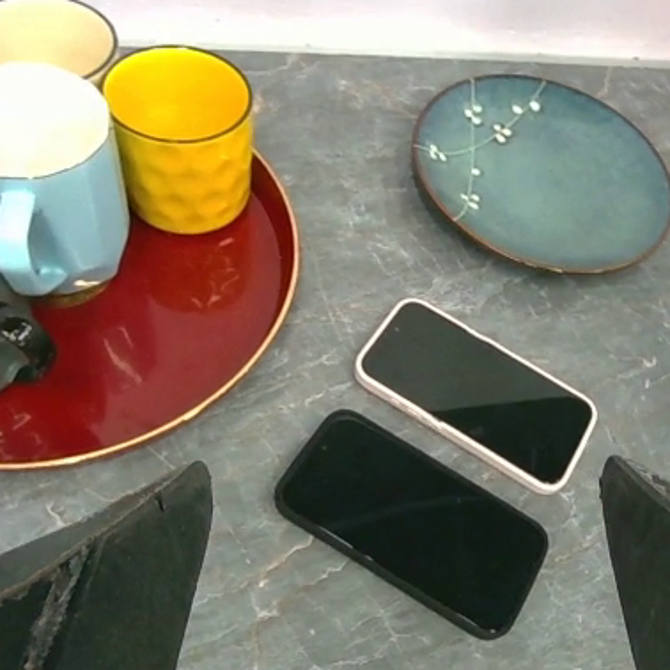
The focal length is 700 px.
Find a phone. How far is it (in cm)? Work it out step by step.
Location: (445, 541)
Edge pixels: (302, 452), (527, 593)
Span in the image = √((527 − 302)² + (593 − 452)²) = 266 px
Real span ≈ 15.0 cm
Depth = focal length × real span / span in the image = 700 × 15.0 / 266 = 39.5 cm
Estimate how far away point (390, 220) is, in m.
0.51
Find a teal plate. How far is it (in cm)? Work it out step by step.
Location: (539, 172)
Edge pixels: (419, 119), (666, 229)
Span in the image = √((666 − 419)² + (229 − 119)²) = 270 px
Real span ≈ 20.9 cm
Depth = focal length × real span / span in the image = 700 × 20.9 / 270 = 54.2 cm
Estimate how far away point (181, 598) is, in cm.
12.9
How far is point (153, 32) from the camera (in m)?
0.57
